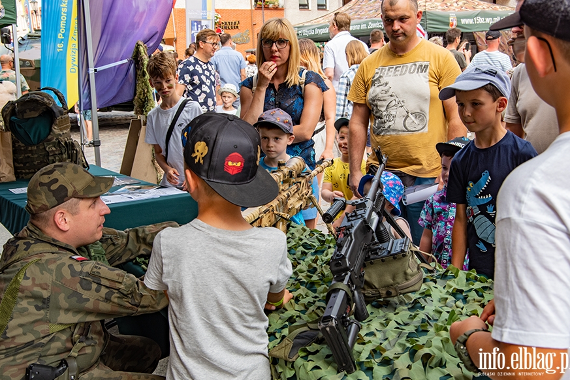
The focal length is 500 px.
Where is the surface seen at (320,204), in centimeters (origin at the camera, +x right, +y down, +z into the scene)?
(47, 18, 653)

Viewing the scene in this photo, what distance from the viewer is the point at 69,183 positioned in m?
2.24

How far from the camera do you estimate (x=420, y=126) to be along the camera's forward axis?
3.43 metres

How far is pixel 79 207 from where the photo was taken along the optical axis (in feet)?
7.48

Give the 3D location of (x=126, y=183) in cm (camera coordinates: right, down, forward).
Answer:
(-129, -5, 407)

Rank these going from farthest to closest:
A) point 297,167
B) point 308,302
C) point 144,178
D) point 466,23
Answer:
point 466,23, point 144,178, point 297,167, point 308,302

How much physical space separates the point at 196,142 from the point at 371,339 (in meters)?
1.03

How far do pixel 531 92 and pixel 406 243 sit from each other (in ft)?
5.36

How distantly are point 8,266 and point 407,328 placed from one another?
1.67 metres

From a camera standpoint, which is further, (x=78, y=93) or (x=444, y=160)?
(x=78, y=93)

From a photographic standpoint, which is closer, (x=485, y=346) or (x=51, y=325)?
(x=485, y=346)

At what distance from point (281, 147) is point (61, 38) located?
4.64 meters

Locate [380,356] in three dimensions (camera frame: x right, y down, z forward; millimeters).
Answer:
(360, 623, 1868)

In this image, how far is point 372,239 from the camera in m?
2.34

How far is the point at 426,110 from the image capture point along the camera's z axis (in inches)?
135

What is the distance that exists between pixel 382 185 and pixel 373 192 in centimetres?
20

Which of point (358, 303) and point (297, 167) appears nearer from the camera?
point (358, 303)

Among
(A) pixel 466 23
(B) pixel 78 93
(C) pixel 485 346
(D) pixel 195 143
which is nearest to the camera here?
(C) pixel 485 346

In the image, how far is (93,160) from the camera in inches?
379

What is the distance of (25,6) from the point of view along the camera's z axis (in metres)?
25.9

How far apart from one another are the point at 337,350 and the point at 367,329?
343 mm

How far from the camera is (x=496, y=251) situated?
0.94 metres

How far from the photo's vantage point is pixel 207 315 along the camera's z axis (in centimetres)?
178
